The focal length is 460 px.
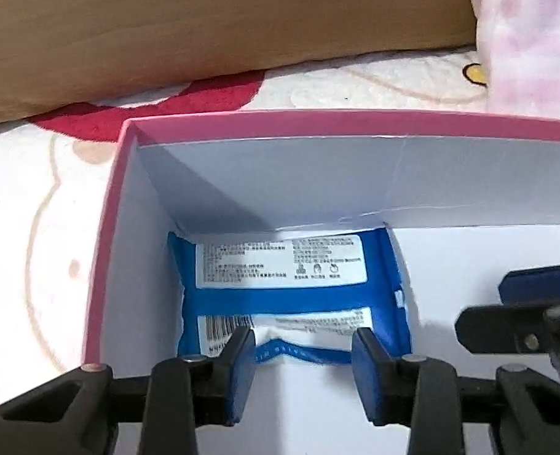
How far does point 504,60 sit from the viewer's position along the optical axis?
23.8 centimetres

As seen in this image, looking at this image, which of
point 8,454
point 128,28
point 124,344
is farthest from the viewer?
point 128,28

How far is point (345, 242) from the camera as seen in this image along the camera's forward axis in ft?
0.824

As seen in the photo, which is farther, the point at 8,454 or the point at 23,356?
the point at 23,356

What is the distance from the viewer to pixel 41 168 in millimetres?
293

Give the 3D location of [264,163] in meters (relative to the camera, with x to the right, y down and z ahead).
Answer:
(-0.007, -0.029, 0.209)

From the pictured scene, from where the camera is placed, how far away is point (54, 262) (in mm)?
266

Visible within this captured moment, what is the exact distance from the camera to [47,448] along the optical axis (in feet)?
0.195

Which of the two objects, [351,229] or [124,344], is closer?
[124,344]

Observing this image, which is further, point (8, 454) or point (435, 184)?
point (435, 184)

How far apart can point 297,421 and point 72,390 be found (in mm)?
162

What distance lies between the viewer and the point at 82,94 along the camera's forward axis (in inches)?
11.63

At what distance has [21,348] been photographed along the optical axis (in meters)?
0.243

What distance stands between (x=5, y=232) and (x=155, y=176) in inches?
5.85

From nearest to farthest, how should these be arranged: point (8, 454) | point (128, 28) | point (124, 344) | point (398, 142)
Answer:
point (8, 454)
point (124, 344)
point (398, 142)
point (128, 28)

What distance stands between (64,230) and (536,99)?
0.987 feet

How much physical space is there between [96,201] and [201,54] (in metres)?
0.118

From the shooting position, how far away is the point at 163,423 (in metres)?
0.076

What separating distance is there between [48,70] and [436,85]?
272 millimetres

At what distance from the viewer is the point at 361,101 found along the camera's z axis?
1.007ft

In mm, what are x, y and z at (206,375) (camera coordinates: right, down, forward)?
(-19, 37, 111)

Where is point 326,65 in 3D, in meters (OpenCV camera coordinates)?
(0.033, -0.119, 0.322)

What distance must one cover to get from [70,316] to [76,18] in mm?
182
